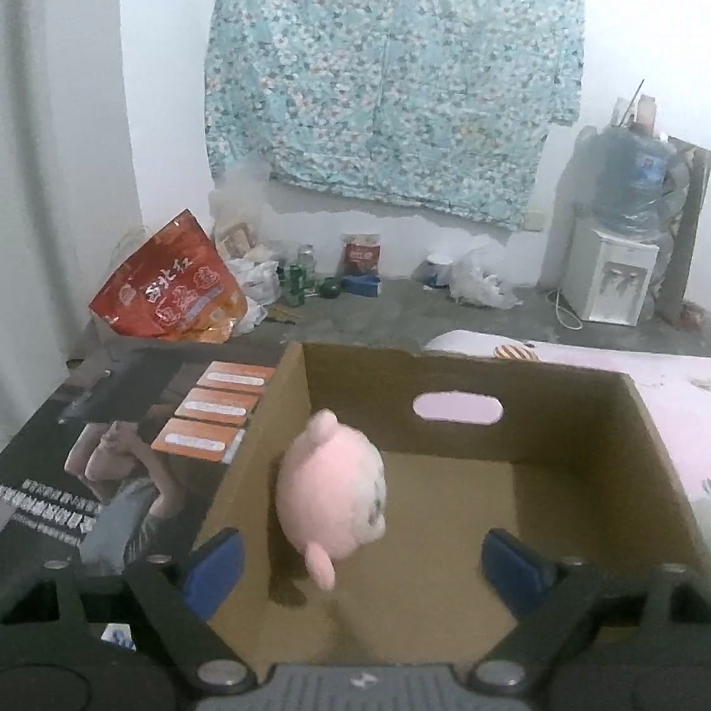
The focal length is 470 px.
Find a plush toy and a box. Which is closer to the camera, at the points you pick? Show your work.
Plush toy: at (331, 480), depth ~ 29.4 cm
Box: at (572, 469), depth ~ 39.8 cm
Depths: 29.4 < 39.8
Answer: plush toy
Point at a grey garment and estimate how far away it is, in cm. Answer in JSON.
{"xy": [125, 531], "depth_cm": 41.1}
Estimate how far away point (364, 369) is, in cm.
37.8
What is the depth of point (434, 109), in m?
1.319
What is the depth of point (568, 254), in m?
1.585
